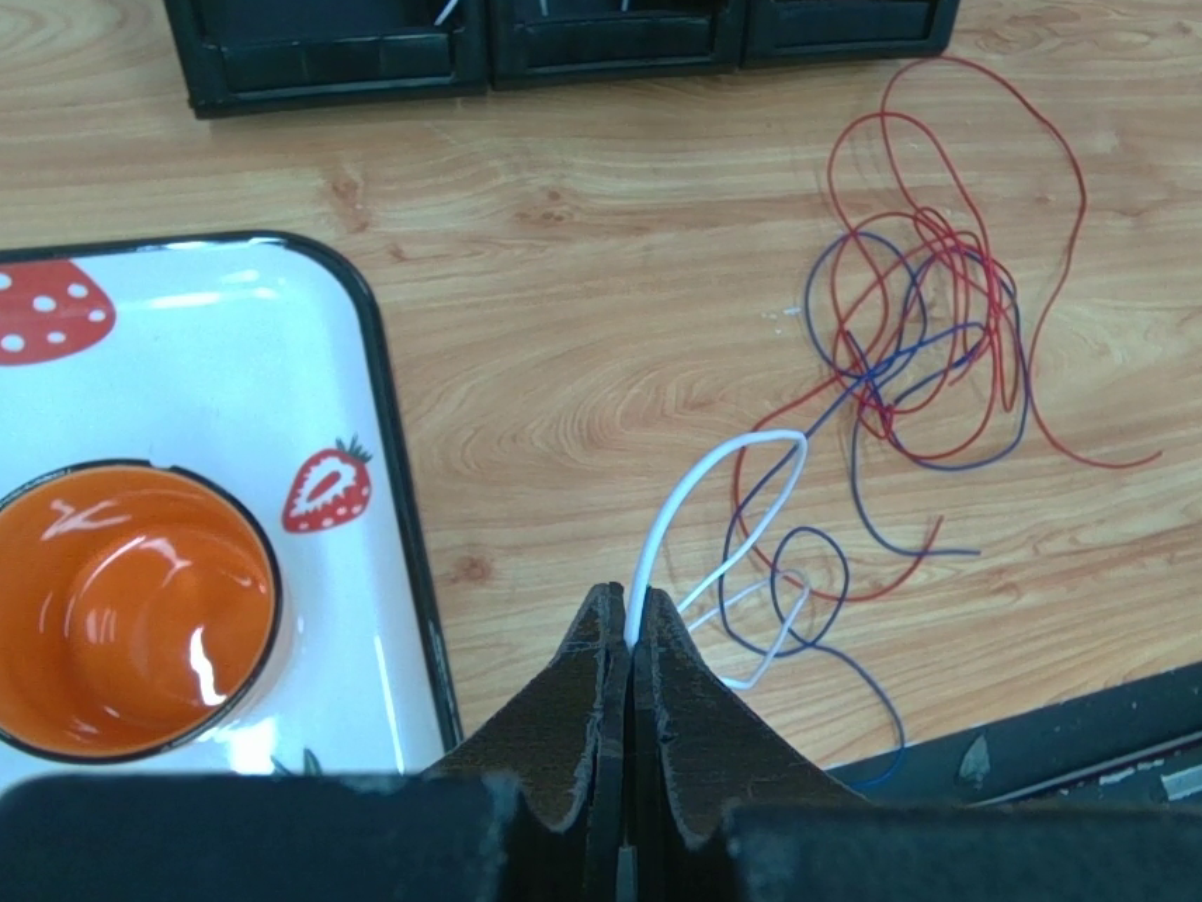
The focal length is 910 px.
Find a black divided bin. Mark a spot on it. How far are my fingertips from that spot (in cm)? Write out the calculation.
Where the fingertips would meet: at (631, 612), depth ≈ 14.9 cm
Black divided bin: at (289, 42), depth ≈ 35.6 cm
Ahead = object depth - fingertip depth = 35.6 - 14.9 = 20.7 cm
Right of the fingertips ≈ -13.6 cm
Down from the fingertips ≈ -19.7 cm
Total distance = √(ahead² + right² + down²) = √(20.7² + (-13.6)² + (-19.7)²) = 31.6 cm
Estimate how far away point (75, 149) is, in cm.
36.8
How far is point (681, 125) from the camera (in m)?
0.45
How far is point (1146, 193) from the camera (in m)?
0.52
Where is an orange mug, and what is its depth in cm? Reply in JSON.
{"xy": [101, 639], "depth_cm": 32.1}
